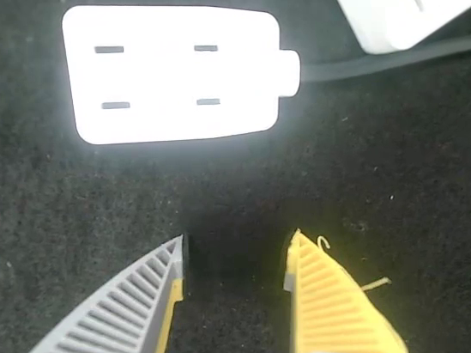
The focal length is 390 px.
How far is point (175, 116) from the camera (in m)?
0.091
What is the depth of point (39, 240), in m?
0.118
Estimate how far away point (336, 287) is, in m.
0.094
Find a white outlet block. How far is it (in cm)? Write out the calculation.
Location: (175, 72)
Edges: (69, 74), (299, 74)
Span in pixels = 299 − 69 = 230 px
True span ≈ 5.5 cm
Distance from the camera = focal length × true span ÷ span in pixels = 390 × 5.5 ÷ 230 = 9.3 cm
